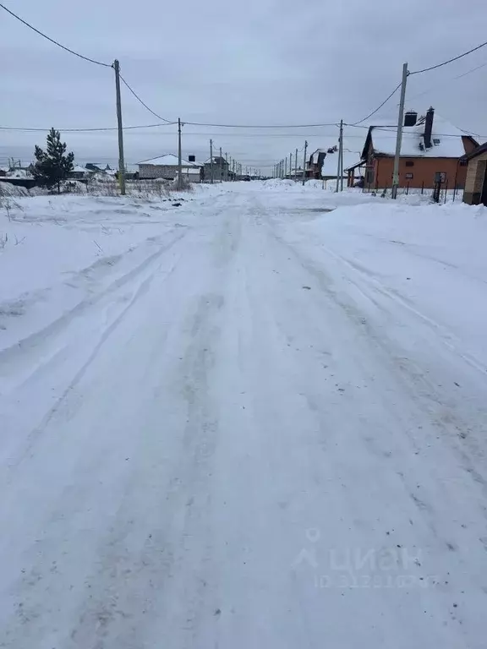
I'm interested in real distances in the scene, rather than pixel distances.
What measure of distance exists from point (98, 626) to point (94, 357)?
9.60 feet

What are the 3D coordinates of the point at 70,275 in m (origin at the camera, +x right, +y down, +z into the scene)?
(-2.83, -0.81, 7.33)

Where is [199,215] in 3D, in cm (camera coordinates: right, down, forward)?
(-189, -472, 1944)

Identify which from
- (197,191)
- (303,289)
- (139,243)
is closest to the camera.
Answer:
(303,289)

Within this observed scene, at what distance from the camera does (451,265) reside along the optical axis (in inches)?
341

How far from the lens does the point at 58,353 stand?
15.5 ft

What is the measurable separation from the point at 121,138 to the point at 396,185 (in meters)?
16.0

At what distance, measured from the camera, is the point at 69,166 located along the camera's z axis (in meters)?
36.0

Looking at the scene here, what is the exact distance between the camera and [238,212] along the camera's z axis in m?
21.6

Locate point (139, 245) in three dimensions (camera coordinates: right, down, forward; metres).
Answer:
(-2.49, -1.88, 10.66)

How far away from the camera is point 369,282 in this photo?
7805 millimetres

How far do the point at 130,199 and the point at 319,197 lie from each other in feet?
57.9

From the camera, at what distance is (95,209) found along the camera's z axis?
18484 mm

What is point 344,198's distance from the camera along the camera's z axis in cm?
3444

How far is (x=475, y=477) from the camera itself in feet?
9.73

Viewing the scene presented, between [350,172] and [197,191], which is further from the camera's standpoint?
[350,172]

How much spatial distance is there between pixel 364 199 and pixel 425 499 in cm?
3269

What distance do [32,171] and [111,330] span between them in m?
36.9

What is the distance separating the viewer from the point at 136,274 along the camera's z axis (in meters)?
8.14

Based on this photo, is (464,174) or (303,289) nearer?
(303,289)

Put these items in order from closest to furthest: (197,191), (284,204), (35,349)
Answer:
(35,349), (284,204), (197,191)

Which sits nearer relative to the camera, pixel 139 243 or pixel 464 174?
pixel 139 243

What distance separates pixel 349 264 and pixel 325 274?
1.17 m
